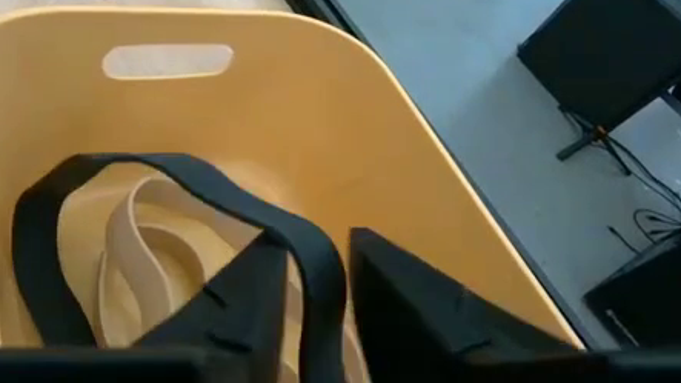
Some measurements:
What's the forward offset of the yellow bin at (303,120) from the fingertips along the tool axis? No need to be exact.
10 cm ahead.
